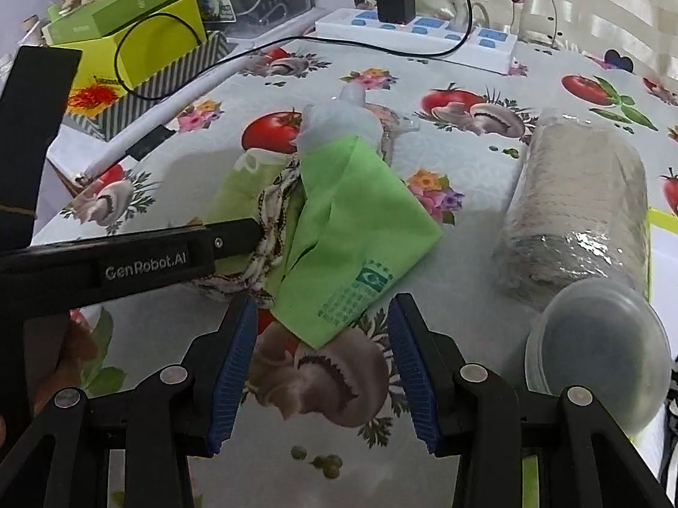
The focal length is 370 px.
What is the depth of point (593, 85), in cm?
33.2
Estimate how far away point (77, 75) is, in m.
0.469
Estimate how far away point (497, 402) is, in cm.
6.6
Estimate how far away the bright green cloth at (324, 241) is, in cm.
21.3
